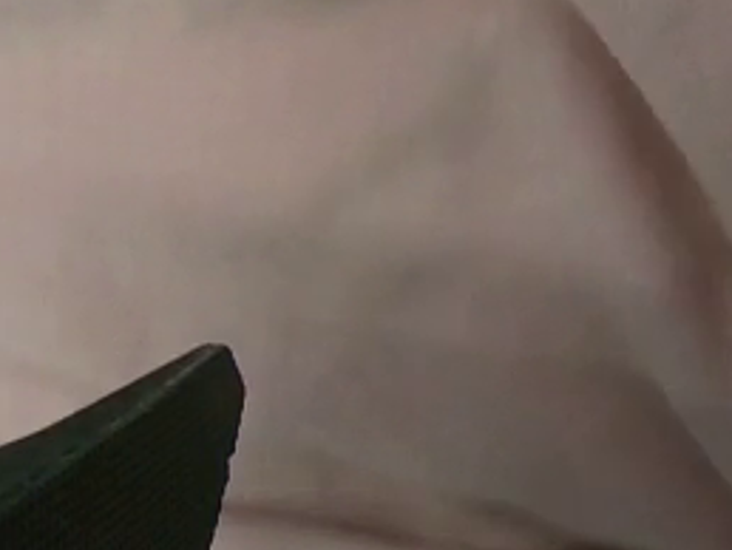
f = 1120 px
Say the depth of pixel 109,202. Answer: Looking through the camera, pixel 109,202 is about 171 mm away.
Please give distance of pixel 109,202 from pixel 126,248. Answer: As the crow flies, pixel 109,202 to pixel 126,248 is 7 mm.
Between pixel 21,92 and pixel 591,197, how far is it? Answer: Pixel 591,197 and pixel 21,92 sit about 88 mm from each other.
What is the distance between the camera and pixel 21,92? Answer: Relative to the camera, pixel 21,92 sits at a depth of 174 mm.
Quick one: depth of pixel 38,163? Answer: Pixel 38,163 appears at a camera distance of 175 mm.
What is the direct line distance between pixel 38,163 and pixel 526,58? Answer: A straight line from pixel 38,163 to pixel 526,58 would be 77 mm long.
Distance of pixel 526,58 from the lens? Answer: The estimated depth of pixel 526,58 from the camera is 142 mm.
If I'm looking through this camera, how far away is pixel 146,290? Answer: The distance from the camera to pixel 146,290 is 172 mm.
